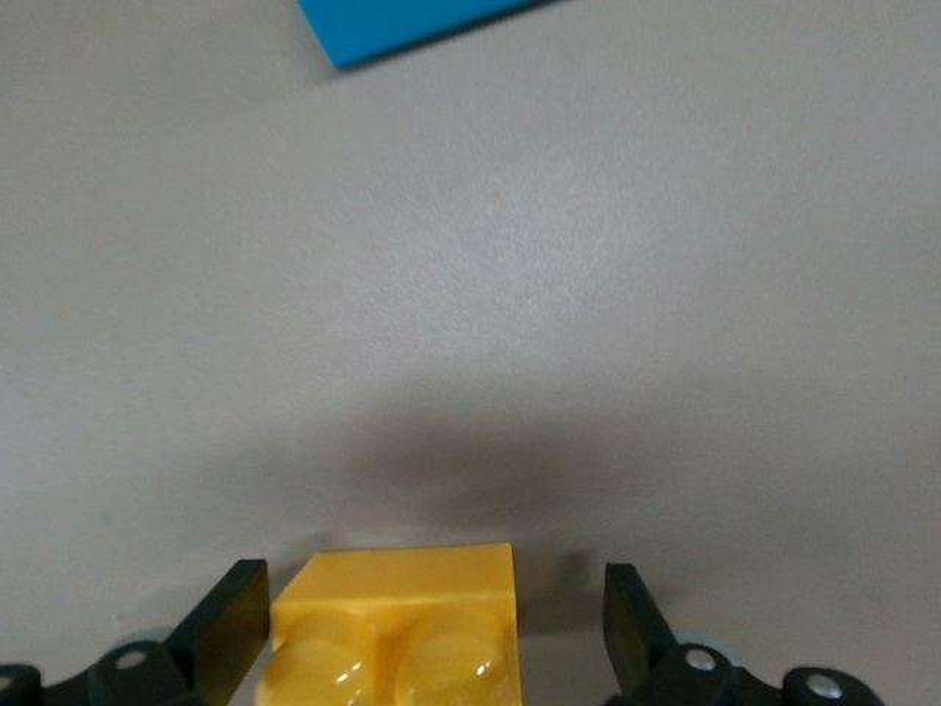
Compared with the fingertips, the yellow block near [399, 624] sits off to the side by 9 mm to the left.
